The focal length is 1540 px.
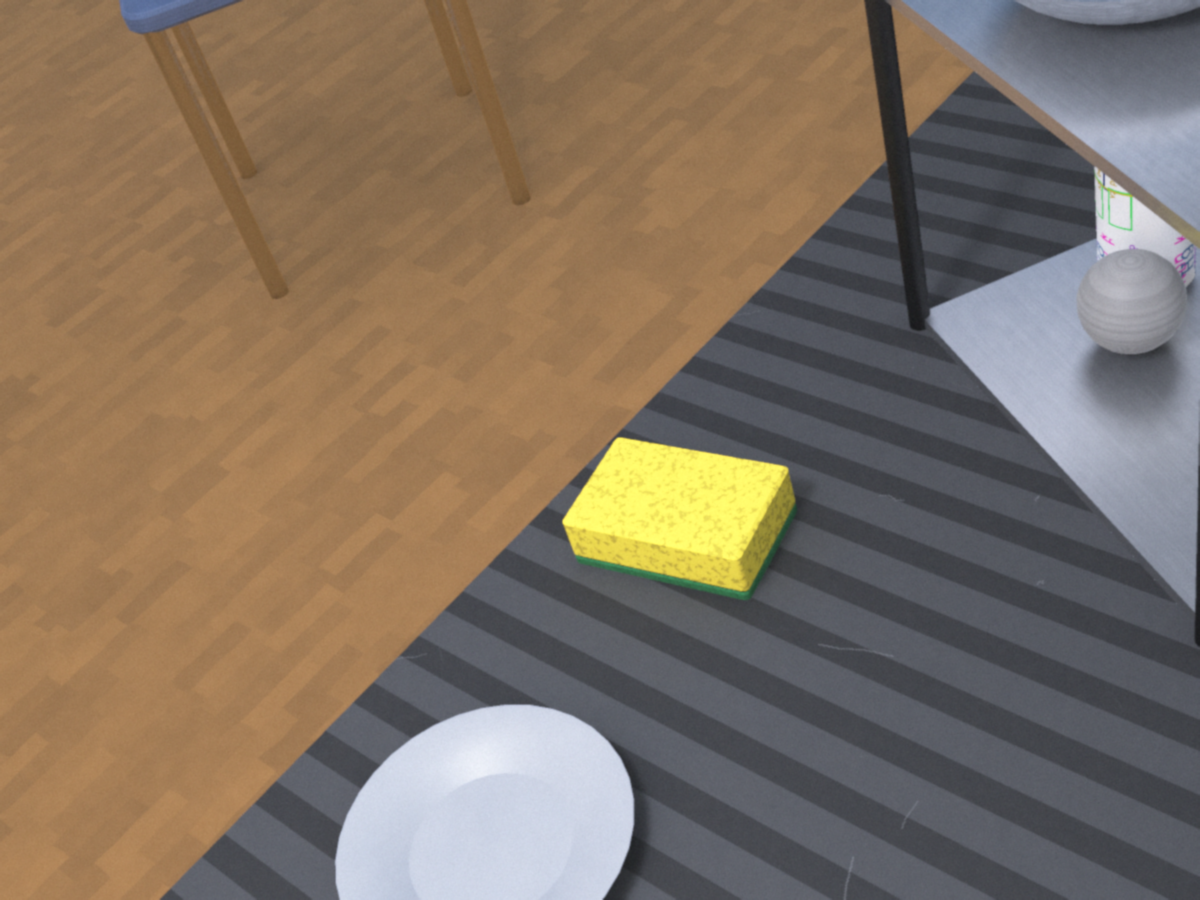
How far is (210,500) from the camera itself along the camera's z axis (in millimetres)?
1933

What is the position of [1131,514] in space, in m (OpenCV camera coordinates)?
(0.264, 0.032, 0.762)

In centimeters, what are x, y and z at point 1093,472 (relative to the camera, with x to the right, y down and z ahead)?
(25.3, 1.2, 78.8)

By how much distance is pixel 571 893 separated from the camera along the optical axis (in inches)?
26.72

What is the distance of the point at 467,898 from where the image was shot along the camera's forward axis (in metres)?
0.699

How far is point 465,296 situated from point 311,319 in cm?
23.0

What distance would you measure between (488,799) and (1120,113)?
16.55 inches

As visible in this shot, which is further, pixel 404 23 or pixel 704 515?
pixel 404 23

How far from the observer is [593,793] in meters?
0.715

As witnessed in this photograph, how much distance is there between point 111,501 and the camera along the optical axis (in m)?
1.980

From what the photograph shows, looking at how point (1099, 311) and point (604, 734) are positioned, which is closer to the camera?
point (604, 734)

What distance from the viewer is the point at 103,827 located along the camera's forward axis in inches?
62.41

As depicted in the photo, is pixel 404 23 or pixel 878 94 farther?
pixel 404 23

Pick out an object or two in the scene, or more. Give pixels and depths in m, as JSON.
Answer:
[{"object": "sponge", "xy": [682, 517], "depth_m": 0.800}]

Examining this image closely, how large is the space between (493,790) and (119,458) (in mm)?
1440

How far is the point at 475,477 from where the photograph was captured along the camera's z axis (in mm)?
1841

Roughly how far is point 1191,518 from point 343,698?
1.072 meters

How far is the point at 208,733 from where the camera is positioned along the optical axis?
5.397 feet
